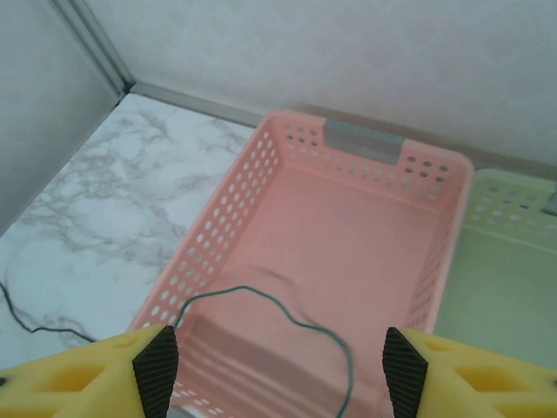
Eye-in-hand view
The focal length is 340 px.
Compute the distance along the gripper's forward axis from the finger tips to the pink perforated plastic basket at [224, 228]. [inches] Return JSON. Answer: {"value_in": 9.5}
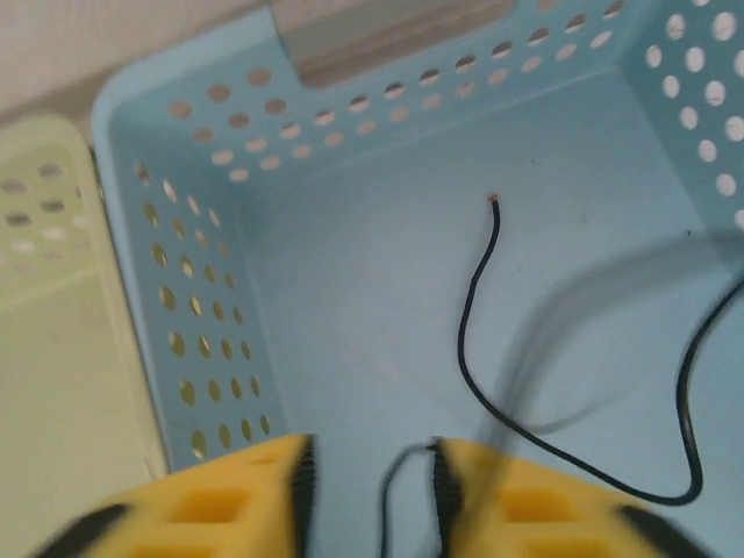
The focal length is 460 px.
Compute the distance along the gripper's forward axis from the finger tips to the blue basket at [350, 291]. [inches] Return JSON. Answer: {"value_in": 4.3}
